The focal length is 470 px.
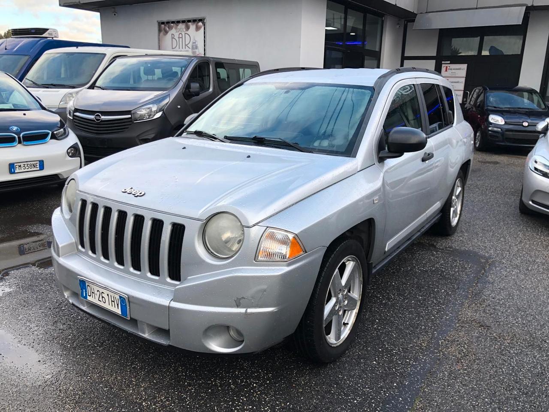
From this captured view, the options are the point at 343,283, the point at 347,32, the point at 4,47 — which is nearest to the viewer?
the point at 343,283

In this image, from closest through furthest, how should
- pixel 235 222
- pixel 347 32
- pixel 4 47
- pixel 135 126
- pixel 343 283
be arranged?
1. pixel 235 222
2. pixel 343 283
3. pixel 135 126
4. pixel 4 47
5. pixel 347 32

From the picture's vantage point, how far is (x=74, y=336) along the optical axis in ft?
10.1

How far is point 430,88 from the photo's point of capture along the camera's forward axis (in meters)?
4.53

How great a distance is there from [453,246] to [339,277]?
2716 mm

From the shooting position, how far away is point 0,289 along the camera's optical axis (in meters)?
3.73

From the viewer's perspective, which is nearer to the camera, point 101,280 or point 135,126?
point 101,280

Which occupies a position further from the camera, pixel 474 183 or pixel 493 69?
pixel 493 69

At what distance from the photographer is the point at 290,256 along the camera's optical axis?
90.2 inches

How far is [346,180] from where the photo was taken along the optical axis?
286cm

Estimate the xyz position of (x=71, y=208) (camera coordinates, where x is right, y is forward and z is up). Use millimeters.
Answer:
(-1291, 2967, -18)

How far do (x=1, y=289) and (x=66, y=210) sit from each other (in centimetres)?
126

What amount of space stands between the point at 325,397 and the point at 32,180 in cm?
485

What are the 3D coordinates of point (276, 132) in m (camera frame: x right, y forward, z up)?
(0.02, 3.40, 0.53)

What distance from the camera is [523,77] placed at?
15.6 metres

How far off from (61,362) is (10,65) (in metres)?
9.94

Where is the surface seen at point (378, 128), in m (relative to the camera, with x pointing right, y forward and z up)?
(0.73, 3.25, 0.54)

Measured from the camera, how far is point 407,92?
394 cm

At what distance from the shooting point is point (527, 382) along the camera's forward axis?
8.99 feet

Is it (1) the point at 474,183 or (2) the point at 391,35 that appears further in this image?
(2) the point at 391,35

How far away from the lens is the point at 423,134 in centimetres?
314

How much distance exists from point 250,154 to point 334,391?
1551 millimetres

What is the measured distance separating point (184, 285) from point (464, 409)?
5.35 feet
